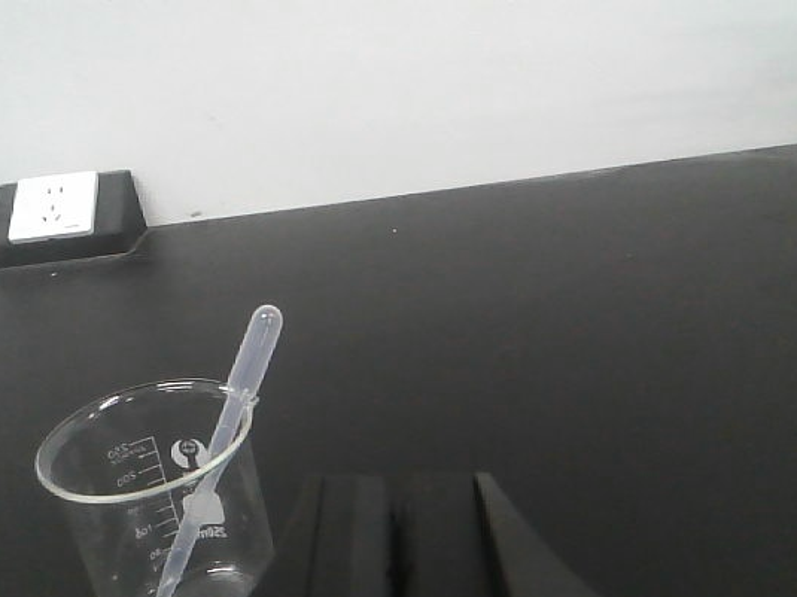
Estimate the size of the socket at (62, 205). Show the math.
Actual size ≈ 8.7 cm
Edges: (12, 211), (95, 202)
Apparent size = √((95 − 12)² + (211 − 202)²) = 83 px
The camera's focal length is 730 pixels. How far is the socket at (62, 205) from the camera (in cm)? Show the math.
Distance from the camera = focal length × actual size ÷ apparent size = 730 × 8.7 ÷ 83 = 76.5 cm
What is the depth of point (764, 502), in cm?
33.5
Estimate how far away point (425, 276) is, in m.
0.629
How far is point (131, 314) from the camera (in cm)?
62.3
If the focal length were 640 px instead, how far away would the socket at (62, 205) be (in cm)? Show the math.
Distance from the camera = focal length × actual size ÷ apparent size = 640 × 8.7 ÷ 83 = 67.1 cm
